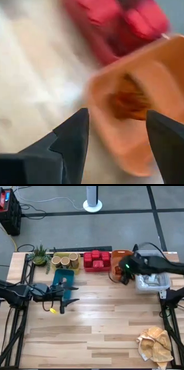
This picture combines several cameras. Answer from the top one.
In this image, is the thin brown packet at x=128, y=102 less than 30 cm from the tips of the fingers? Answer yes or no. yes
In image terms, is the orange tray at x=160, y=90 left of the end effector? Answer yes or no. no
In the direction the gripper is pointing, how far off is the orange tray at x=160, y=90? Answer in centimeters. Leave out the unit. 20
